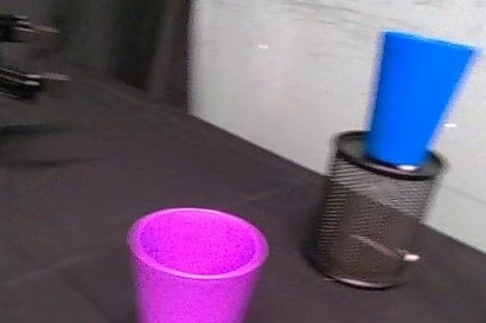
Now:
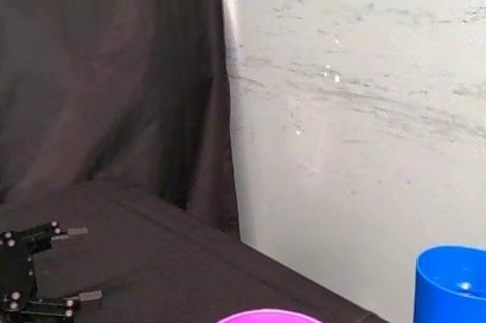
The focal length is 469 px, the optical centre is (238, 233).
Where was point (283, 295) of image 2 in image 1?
[239, 154]
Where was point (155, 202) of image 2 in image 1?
[115, 82]
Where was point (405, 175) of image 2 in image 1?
[361, 87]
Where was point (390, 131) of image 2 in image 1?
[352, 43]
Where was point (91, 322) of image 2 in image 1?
[46, 143]
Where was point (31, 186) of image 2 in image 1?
out of view
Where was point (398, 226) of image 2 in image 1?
hidden
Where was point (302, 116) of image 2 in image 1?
[269, 29]
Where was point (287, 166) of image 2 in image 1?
[248, 81]
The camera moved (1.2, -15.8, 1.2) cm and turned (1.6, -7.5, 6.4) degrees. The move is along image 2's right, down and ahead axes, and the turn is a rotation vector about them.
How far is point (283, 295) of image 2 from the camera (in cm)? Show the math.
In image 1: (239, 154)
Lens distortion: small
Without the rotation = (239, 154) rotated by (-1.6, 7.5, -6.4) degrees = (292, 164)
Shift in y = 164 - 295 = -131 px
Pixels from centre = 164 - 233 = -69 px
Depth = (focal length × move down - pixels from centre × move ahead) / shift = (469 × (-15.8) - (-69) × 1.2) / (-131) = (-7410.2 - (-82.8)) / (-131) = -7327.4 / (-131) = 55.9 cm
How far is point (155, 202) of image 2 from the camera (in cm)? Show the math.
In image 1: (115, 82)
Lens distortion: small
Without the rotation = (115, 82) rotated by (-1.6, 7.5, -6.4) degrees = (165, 111)
Shift in y = 111 - 202 = -91 px
Pixels from centre = 111 - 233 = -122 px
Depth = (focal length × move down - pixels from centre × move ahead) / shift = (469 × (-15.8) - (-122) × 1.2) / (-91) = (-7410.2 - (-146.4)) / (-91) = -7263.8 / (-91) = 79.8 cm
